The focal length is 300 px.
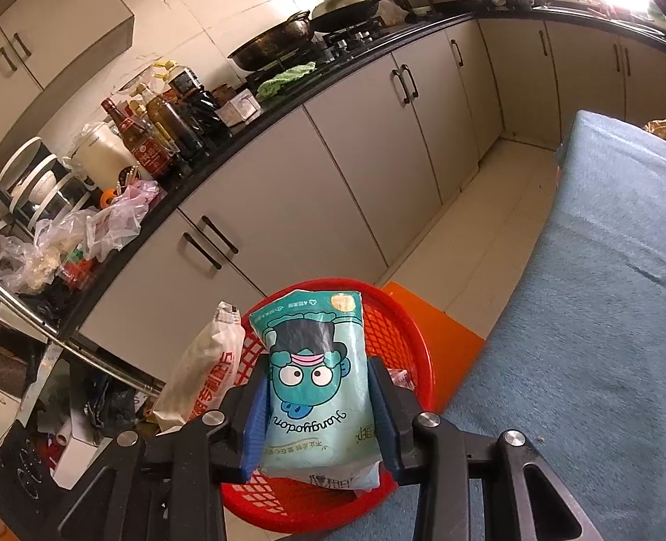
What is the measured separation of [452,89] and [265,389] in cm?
128.3

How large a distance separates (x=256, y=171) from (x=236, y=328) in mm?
574

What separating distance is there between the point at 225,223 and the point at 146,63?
785 millimetres

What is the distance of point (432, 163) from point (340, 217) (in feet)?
1.599

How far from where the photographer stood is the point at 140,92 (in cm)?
47.9

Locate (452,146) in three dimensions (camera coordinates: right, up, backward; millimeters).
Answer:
(512, 532, -1094)

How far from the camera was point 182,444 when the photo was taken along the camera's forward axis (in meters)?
0.061

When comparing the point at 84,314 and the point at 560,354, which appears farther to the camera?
the point at 84,314

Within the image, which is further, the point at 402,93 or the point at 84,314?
the point at 402,93

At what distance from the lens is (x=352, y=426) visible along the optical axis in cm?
9.0

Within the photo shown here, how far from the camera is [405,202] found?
1.038 metres

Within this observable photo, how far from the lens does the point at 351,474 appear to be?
9.2 cm

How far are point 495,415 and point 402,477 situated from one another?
0.107 metres

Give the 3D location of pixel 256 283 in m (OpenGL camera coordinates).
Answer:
(-0.206, -0.034, -0.774)

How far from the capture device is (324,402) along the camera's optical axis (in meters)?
0.094

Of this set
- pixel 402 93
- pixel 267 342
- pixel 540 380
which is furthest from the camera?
pixel 402 93

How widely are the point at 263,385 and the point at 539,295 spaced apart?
7.19 inches

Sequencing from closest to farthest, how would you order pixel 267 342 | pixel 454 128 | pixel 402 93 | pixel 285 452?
pixel 285 452 → pixel 267 342 → pixel 402 93 → pixel 454 128

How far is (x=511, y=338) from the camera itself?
15.8 centimetres

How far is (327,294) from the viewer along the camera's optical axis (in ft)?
0.404

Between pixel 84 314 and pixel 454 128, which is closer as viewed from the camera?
pixel 84 314

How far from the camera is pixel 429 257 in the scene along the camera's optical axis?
113.0 cm

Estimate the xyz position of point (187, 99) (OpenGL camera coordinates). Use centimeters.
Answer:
(-37.9, 46.6, -61.8)
